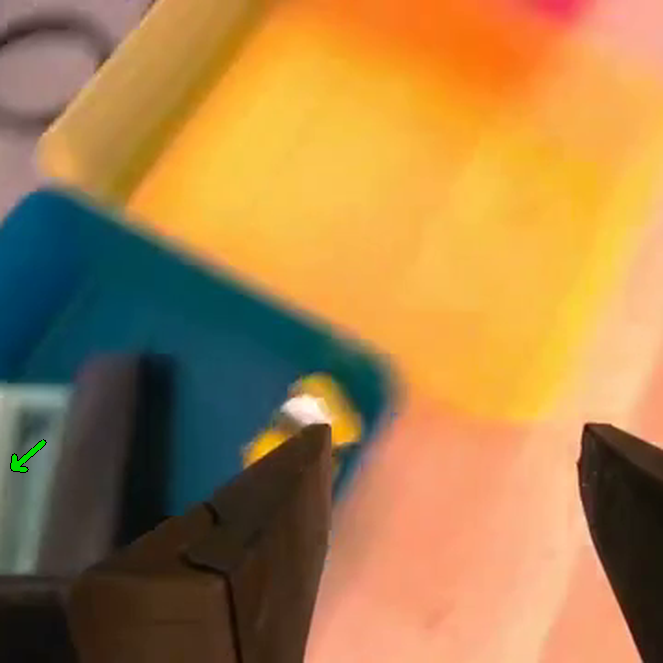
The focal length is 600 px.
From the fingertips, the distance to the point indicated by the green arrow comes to 22.7 cm.
